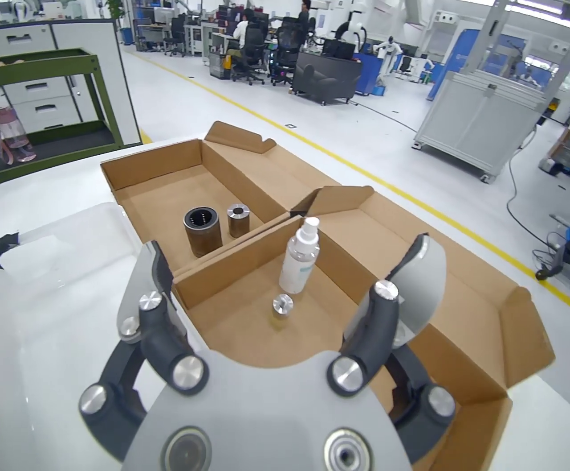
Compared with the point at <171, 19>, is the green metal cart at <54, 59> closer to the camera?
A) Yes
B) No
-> A
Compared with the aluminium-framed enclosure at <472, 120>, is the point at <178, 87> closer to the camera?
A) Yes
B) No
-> B
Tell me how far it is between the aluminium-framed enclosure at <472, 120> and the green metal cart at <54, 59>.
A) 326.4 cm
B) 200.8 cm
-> A
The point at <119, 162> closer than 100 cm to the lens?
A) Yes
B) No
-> A
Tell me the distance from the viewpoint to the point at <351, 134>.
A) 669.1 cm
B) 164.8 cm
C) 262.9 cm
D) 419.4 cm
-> C
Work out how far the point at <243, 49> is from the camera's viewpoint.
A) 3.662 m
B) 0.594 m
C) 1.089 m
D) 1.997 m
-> A
